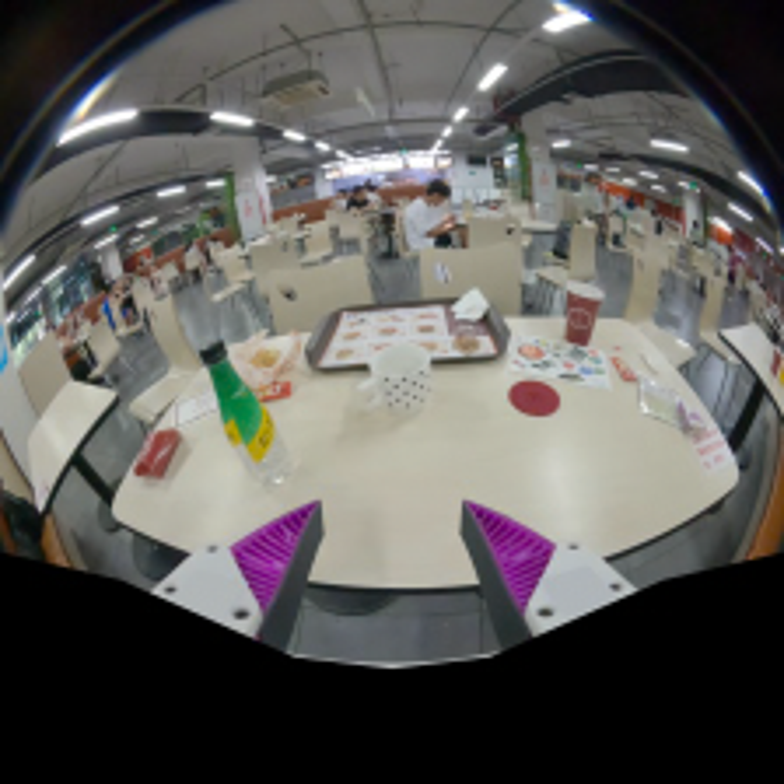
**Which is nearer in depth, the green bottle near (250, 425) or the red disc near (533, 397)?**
The green bottle.

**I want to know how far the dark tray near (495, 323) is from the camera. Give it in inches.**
24.4 in.

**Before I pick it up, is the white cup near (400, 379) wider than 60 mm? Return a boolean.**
True

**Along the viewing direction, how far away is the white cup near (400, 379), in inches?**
16.4 in.

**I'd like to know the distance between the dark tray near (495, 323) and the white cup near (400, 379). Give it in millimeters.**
319 mm.

